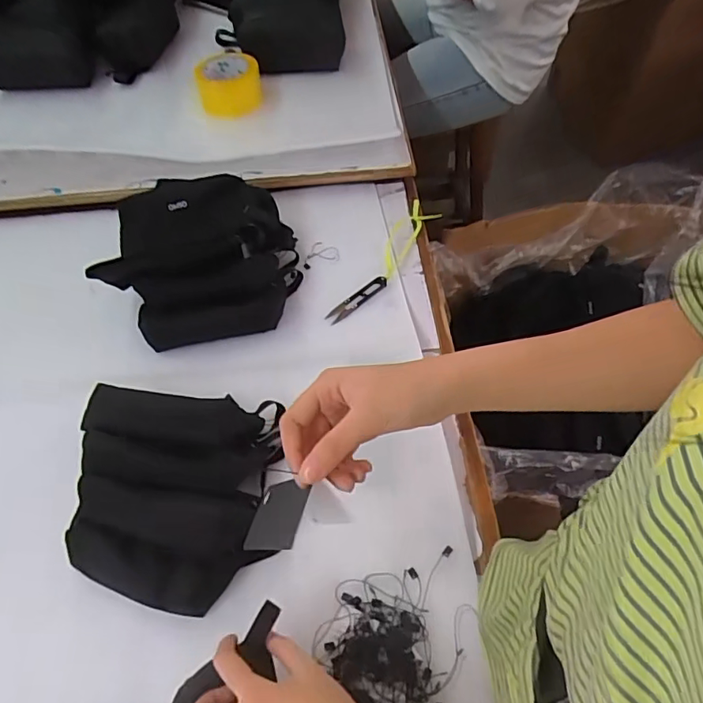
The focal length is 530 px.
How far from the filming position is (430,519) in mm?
562

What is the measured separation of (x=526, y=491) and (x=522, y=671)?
0.469m

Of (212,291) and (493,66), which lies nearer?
(212,291)

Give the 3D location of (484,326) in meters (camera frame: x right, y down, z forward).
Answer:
(0.311, -0.058, 1.240)

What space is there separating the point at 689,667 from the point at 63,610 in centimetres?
58.0

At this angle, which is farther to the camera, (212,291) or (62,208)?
(62,208)

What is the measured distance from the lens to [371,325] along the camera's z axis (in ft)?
2.323

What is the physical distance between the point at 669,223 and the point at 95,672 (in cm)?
127.6

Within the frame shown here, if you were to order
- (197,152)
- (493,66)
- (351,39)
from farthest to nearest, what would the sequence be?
1. (493,66)
2. (351,39)
3. (197,152)

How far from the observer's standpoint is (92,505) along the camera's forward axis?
0.529m

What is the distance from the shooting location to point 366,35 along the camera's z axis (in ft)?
3.561

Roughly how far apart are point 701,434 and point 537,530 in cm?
58.9

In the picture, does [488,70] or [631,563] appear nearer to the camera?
[631,563]

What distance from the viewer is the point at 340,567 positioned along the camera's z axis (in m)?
0.539

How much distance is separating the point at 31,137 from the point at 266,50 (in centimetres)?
44.7

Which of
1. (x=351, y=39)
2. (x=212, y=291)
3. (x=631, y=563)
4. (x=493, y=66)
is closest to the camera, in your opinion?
(x=631, y=563)

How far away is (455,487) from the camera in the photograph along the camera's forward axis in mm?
578

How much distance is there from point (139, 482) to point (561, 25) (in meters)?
1.254

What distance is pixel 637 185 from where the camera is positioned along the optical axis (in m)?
1.063

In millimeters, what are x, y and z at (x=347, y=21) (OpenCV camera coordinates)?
(-9, -652, 1049)

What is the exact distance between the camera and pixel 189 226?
69.7 centimetres

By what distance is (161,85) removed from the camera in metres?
0.914

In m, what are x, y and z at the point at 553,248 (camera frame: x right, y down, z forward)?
(0.438, -0.223, 1.151)
